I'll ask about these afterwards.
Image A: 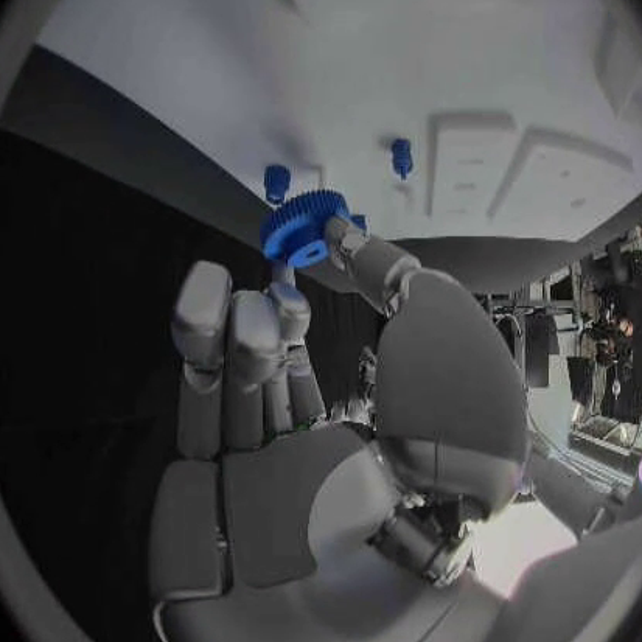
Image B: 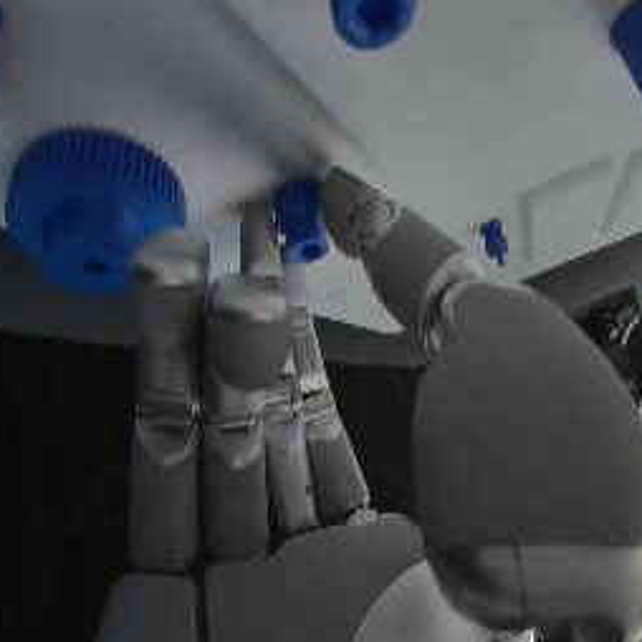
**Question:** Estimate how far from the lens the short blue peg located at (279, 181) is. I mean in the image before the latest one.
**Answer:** Depth: 14.7 cm.

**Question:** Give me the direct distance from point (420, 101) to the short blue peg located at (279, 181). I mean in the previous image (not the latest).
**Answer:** It comes to 11.0 cm.

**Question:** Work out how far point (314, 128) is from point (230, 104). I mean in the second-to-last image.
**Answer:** Roughly 5.4 cm.

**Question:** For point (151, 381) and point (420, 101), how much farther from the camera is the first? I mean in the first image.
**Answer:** My estimate is 30.3 cm.

